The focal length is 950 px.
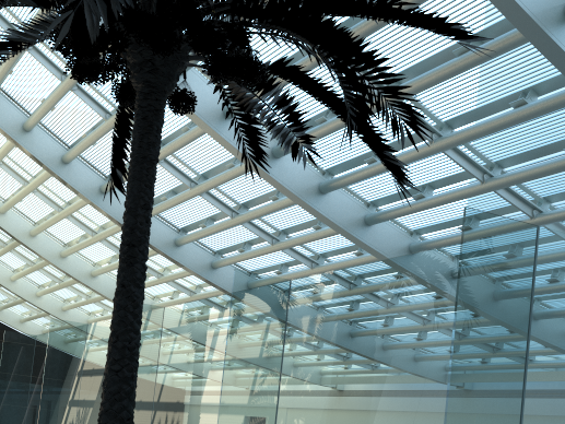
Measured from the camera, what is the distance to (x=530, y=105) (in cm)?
1118

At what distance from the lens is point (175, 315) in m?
9.92

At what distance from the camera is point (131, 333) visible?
24.9 ft

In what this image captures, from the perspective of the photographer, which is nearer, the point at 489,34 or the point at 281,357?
the point at 281,357

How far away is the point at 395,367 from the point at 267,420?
1648 mm

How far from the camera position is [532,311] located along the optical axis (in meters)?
5.21

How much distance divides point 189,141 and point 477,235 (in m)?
11.2

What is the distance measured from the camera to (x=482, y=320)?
5053 mm

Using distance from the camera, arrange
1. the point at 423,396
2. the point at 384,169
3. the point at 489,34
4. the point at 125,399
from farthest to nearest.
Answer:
the point at 384,169, the point at 489,34, the point at 125,399, the point at 423,396

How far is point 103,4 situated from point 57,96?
11466 mm

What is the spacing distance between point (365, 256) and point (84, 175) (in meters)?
6.36

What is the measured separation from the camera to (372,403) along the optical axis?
6368 mm

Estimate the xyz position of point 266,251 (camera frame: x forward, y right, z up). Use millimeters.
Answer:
(18622, -319, -781)

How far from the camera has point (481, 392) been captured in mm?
4977

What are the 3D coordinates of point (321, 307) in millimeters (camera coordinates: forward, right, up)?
(7251, 300, -726)

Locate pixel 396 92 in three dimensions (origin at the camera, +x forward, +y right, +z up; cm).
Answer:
(882, 101, 104)

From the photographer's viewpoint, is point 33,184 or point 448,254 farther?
point 33,184

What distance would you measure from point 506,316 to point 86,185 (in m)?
15.6

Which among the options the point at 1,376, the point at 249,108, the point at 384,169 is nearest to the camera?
the point at 249,108

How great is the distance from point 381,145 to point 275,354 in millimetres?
2452

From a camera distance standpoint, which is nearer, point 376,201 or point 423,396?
point 423,396

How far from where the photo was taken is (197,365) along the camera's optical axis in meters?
9.15

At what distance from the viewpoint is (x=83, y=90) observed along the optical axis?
669 inches
